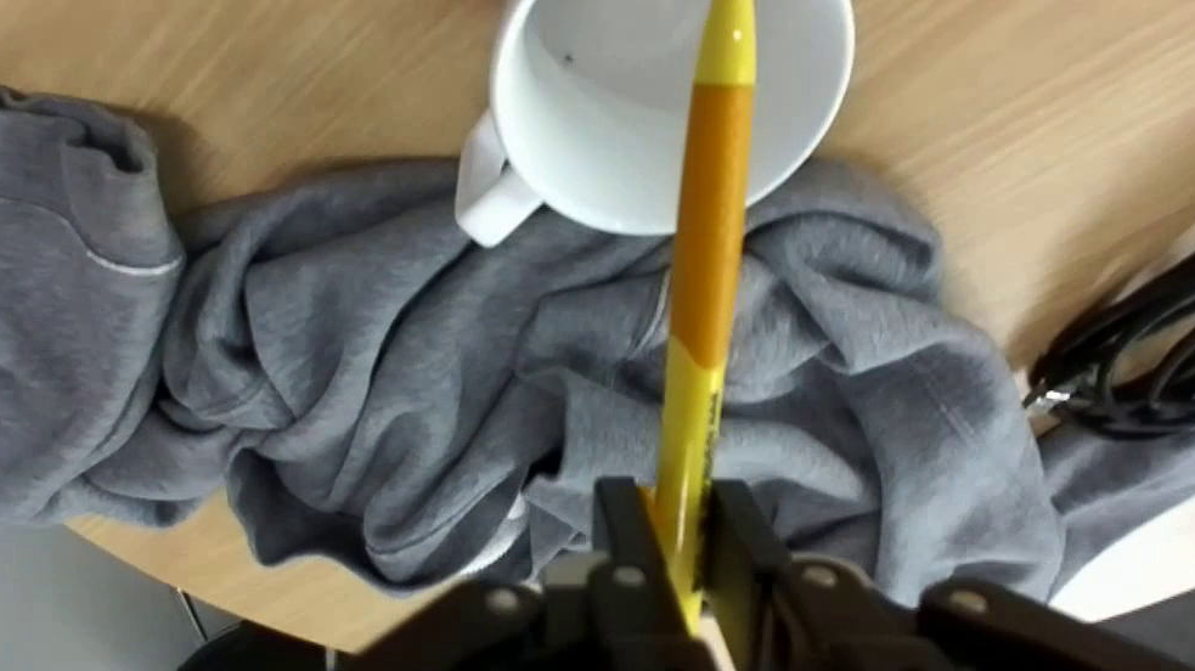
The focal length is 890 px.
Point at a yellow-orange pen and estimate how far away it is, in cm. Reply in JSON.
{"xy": [709, 232], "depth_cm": 14.0}
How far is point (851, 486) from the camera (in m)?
0.424
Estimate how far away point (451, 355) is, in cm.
34.8
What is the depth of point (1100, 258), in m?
0.397
